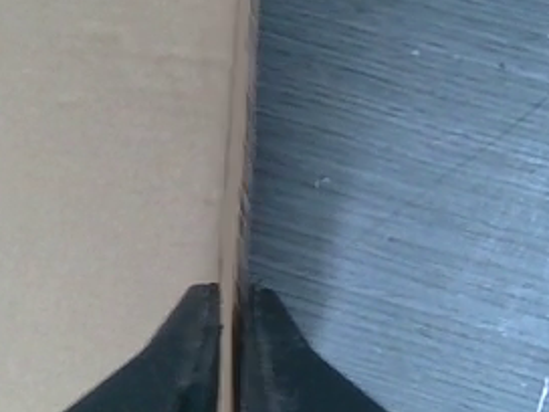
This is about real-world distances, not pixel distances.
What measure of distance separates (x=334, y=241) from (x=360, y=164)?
0.99 inches

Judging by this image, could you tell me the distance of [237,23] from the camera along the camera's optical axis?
8.78 inches

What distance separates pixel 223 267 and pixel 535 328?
9.7 centimetres

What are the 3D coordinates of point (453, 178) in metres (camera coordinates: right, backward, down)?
(0.052, -0.234, -0.008)

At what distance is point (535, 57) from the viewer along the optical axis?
0.731ft

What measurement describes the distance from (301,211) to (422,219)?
3.6 centimetres

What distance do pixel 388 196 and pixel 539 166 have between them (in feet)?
0.143

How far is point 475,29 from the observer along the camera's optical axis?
0.222 metres

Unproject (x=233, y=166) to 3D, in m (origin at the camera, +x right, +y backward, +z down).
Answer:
(-0.012, -0.234, -0.012)

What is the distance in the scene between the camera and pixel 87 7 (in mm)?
222

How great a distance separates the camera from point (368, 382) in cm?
25.5

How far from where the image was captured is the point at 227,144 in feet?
0.759

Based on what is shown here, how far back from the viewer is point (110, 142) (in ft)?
0.755

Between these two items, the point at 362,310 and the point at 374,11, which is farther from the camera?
the point at 362,310

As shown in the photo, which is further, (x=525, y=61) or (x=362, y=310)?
(x=362, y=310)

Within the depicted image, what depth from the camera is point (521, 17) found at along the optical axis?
22.0 centimetres

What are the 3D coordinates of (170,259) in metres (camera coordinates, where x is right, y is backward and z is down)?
(-0.031, -0.238, 0.016)

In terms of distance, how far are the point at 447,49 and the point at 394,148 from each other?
0.032 m

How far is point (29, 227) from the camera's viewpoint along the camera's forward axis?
23.7cm

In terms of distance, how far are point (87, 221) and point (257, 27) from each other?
7.6cm

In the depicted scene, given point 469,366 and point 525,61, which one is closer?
point 525,61
